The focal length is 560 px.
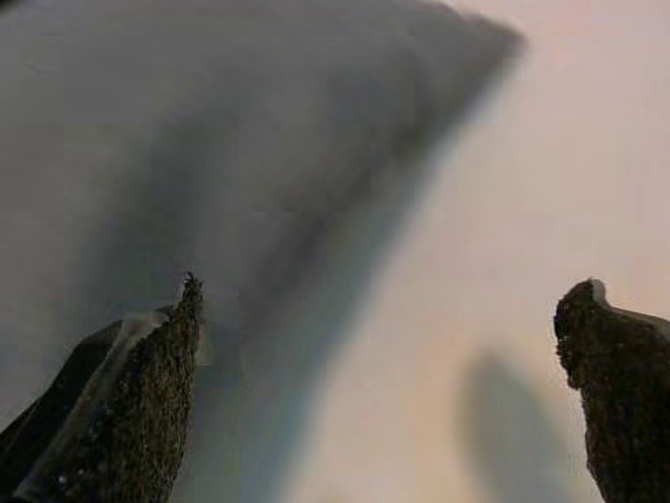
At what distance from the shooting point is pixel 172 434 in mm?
86

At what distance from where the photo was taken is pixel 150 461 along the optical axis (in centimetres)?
7.6

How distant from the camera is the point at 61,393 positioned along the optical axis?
2.72 inches

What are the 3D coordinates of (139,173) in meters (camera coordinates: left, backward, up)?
(0.058, -0.166, 0.023)

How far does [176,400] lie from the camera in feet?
0.293

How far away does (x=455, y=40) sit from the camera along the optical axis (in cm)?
27.5

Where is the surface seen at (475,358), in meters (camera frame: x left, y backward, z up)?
(-0.051, -0.202, -0.039)

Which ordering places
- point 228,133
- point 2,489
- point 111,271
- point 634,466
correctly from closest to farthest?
point 2,489 < point 634,466 < point 111,271 < point 228,133

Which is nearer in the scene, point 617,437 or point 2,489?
point 2,489

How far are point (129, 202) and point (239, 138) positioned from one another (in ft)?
0.161

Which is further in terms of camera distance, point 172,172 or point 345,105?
point 345,105

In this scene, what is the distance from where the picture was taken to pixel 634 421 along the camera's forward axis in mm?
79

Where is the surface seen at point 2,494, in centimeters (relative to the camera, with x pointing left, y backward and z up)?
(3.5, -5.7, -2.5)

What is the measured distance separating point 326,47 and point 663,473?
0.701ft

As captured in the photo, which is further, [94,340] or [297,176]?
[297,176]

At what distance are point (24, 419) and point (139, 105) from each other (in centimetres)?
14.8

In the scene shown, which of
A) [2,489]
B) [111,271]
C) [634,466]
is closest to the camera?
[2,489]

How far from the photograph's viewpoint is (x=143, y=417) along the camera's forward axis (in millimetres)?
74

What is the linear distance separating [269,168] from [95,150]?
0.056 m

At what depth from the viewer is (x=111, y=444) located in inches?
2.57

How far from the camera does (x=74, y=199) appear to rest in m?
0.160

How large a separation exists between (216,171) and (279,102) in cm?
5.5

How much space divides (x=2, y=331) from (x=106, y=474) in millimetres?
89
